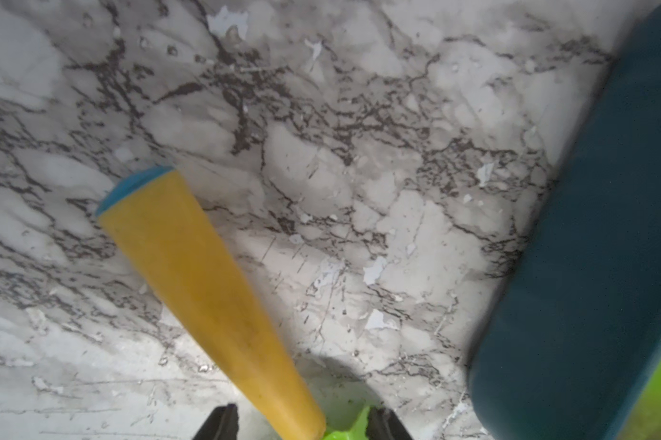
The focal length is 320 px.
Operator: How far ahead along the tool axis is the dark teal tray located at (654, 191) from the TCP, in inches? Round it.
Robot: approximately 2 in
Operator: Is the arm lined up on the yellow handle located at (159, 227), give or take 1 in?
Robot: no
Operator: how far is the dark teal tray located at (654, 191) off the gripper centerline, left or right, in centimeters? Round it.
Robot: 13 cm to the right
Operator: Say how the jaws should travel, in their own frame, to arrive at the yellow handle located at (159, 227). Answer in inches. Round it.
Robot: 1 in to the left, then 2 in up, then 1 in forward
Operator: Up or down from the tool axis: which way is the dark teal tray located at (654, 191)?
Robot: up
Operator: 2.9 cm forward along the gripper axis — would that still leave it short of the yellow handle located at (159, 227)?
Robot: no
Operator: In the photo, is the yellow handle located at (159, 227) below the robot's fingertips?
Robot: no
